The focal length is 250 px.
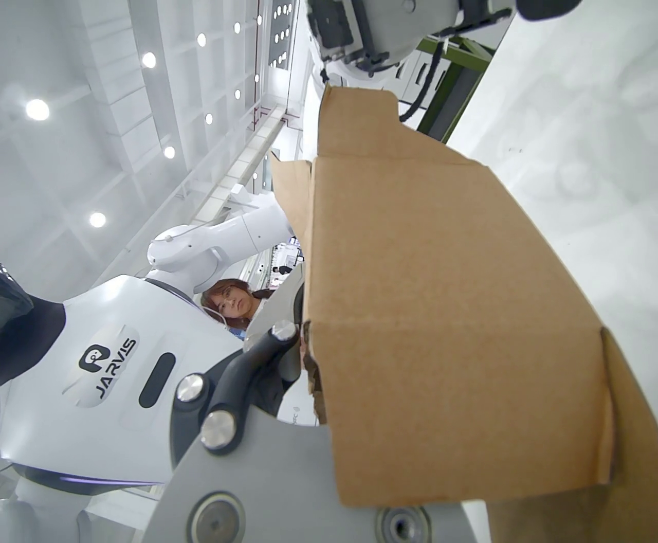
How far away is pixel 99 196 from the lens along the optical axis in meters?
3.848

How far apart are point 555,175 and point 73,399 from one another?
582mm

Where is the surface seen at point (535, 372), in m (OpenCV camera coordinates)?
(0.050, 0.027, 0.053)

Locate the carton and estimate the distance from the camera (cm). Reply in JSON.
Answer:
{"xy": [441, 328], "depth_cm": 5.5}

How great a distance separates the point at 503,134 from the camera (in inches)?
12.83

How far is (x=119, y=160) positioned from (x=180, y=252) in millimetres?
5187

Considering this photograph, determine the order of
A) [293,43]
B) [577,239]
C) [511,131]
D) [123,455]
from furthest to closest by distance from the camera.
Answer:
[293,43], [511,131], [123,455], [577,239]

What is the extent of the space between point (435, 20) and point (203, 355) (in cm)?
44.4

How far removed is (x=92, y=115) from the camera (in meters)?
3.516

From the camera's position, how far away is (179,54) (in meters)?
4.033

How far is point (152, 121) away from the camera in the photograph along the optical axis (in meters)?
4.262

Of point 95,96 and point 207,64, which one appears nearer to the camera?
point 95,96

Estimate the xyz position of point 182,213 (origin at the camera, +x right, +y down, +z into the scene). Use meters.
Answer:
(-3.119, -0.974, 5.347)

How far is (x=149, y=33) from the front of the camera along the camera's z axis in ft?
11.874

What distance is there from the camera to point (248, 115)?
6.200 metres

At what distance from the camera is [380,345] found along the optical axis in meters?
0.053

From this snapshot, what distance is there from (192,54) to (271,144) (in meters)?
2.395

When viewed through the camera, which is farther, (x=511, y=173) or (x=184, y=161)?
(x=184, y=161)
